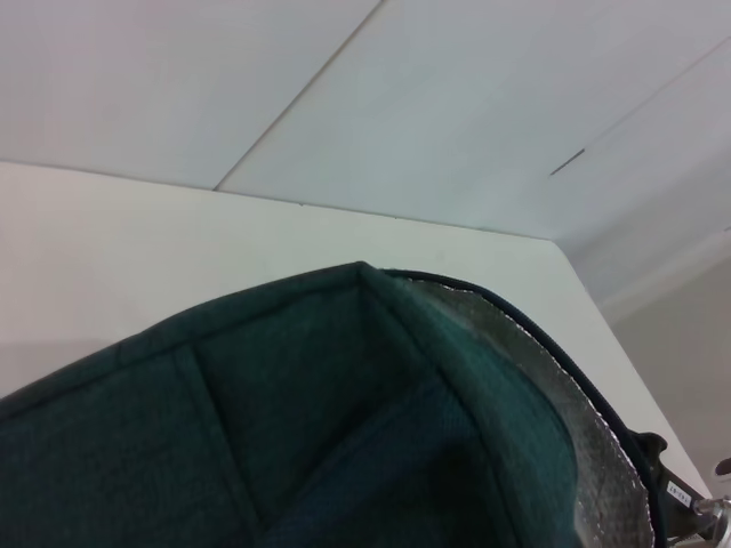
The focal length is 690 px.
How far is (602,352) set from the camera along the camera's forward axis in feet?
2.767

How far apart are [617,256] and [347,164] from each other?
0.702 metres

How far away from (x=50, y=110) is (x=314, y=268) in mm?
227

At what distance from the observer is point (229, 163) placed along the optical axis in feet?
1.592

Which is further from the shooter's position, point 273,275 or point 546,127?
point 546,127

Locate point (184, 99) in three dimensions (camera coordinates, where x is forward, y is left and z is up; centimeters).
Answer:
(41.0, 10.2, 10.4)

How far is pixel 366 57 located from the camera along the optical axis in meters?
0.436

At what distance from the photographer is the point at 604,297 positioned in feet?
4.356

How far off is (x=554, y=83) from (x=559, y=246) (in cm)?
42.8

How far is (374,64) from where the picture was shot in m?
0.446

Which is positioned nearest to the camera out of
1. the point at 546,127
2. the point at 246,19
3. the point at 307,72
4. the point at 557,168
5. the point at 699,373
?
the point at 246,19

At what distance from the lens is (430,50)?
455 millimetres

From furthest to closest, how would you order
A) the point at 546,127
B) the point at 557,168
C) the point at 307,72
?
the point at 557,168, the point at 546,127, the point at 307,72

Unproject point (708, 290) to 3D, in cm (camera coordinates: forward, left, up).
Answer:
(144.5, -72.1, -2.8)

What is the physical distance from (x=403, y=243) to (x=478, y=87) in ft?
0.602

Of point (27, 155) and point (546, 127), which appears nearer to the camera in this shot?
point (27, 155)

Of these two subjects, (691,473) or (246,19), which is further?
(691,473)

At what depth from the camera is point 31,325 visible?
1.191 feet

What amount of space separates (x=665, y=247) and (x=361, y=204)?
0.751 m

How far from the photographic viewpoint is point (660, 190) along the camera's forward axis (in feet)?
2.965

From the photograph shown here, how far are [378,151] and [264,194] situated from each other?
96 mm

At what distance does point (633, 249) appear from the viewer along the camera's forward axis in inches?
43.68

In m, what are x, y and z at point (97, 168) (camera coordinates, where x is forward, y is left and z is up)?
(0.438, 0.163, 0.068)
